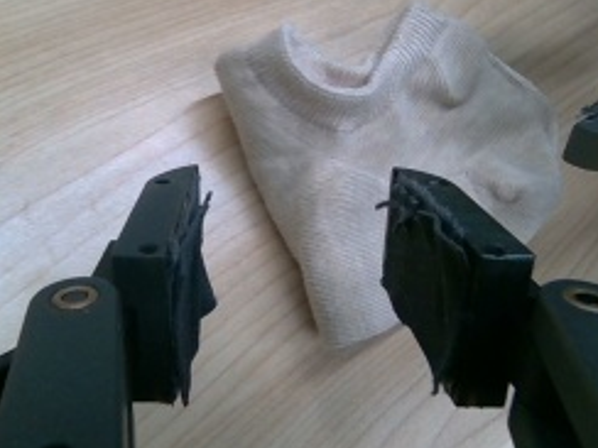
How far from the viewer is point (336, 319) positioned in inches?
5.78

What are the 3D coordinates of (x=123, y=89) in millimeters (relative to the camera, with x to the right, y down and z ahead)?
(-52, -40, 153)

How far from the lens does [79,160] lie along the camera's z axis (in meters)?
0.142

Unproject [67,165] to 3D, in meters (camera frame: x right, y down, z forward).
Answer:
(-0.064, -0.016, 0.141)

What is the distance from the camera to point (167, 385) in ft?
0.257

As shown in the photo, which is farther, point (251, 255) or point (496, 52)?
point (496, 52)

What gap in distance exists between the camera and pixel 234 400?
0.142 meters

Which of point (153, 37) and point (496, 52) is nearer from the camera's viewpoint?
point (153, 37)

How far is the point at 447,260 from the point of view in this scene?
8.3 centimetres

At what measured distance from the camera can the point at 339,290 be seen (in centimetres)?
14.6

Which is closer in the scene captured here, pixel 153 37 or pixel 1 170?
pixel 1 170

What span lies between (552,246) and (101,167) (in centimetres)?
15.9

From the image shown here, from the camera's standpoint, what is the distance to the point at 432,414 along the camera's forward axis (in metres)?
0.164

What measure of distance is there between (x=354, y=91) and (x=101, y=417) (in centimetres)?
11.0

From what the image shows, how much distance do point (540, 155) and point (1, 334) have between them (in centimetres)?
16.6

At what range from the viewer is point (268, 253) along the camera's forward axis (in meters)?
0.157

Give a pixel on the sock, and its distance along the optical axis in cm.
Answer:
(390, 135), 15.9 cm

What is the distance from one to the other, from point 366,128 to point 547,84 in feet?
0.380
